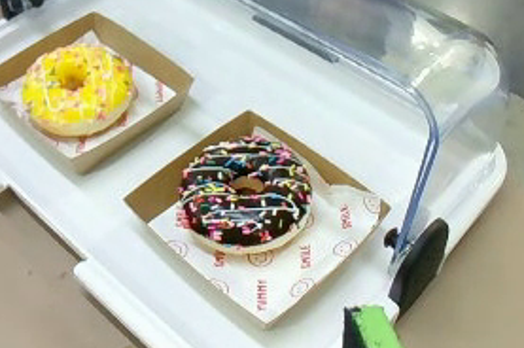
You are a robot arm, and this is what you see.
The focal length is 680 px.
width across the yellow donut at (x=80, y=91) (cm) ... 9.5
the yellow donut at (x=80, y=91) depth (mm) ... 555
